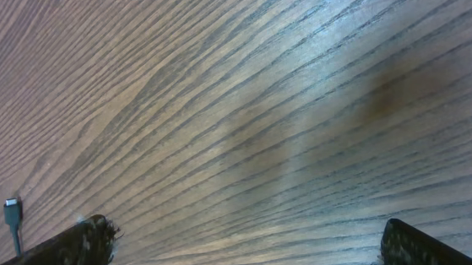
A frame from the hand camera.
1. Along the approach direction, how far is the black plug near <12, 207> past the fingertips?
around 5.7in
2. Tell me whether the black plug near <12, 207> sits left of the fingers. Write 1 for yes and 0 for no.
1
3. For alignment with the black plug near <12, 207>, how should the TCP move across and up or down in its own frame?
left 9.6in, down 4.5in
